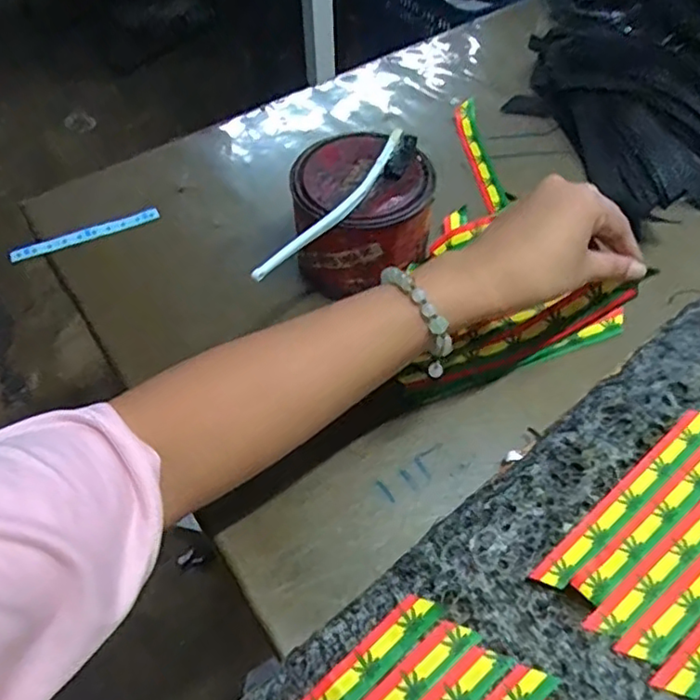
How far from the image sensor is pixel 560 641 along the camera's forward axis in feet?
1.113

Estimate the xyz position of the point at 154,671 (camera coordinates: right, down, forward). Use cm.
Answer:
(-29.1, 47.9, 92.3)

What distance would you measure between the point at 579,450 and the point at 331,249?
223 mm

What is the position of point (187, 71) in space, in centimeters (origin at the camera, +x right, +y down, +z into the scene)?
(-44.2, -75.9, 169.5)

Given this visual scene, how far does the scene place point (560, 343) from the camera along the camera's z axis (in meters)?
0.460

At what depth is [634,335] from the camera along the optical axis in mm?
468

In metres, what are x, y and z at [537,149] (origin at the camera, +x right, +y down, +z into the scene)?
(0.184, -0.197, 0.607)

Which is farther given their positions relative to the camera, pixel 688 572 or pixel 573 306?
pixel 573 306

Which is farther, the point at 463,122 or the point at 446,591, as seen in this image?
the point at 463,122

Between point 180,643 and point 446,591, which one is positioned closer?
point 446,591

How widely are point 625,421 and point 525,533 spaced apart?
11.0 centimetres

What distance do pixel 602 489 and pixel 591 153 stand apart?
33.6 cm

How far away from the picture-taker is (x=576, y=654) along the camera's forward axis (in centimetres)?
33.6

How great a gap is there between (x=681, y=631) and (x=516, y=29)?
26.08 inches

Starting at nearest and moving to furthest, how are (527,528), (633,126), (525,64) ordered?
(527,528)
(633,126)
(525,64)

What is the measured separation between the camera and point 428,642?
0.335m

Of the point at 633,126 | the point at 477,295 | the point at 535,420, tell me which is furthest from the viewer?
the point at 633,126

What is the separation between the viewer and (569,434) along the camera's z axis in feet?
1.346

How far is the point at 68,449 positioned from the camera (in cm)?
26.7

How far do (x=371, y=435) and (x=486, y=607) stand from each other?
0.131 meters

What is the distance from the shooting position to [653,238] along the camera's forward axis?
52.9 centimetres

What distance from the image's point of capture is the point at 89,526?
250 mm

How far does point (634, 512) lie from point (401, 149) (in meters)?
0.291
